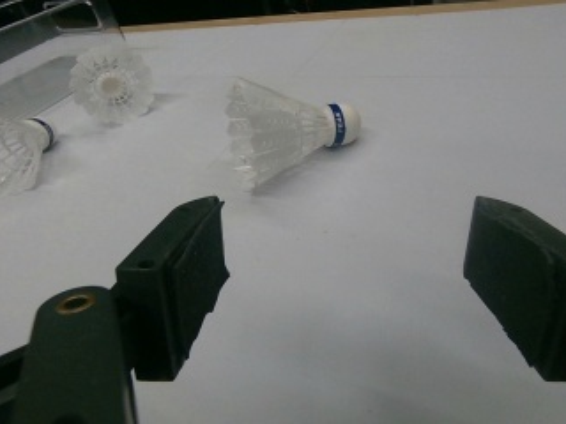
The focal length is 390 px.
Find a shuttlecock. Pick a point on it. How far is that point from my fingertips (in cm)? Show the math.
Where the fingertips would meet: pixel (344, 234), depth: about 11.2 cm
Shuttlecock: pixel (110, 73), depth: about 31.6 cm
Ahead = object depth - fingertip depth = 31.6 - 11.2 = 20.4 cm
Right of the fingertips: about -17.7 cm
Down from the fingertips: about -12.1 cm
Straight-line distance = sqrt(ahead^2 + right^2 + down^2) = sqrt(20.4^2 + (-17.7)^2 + (-12.1)^2) = 29.6 cm
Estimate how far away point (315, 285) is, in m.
0.167
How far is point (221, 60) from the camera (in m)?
0.402
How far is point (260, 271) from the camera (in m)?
0.178
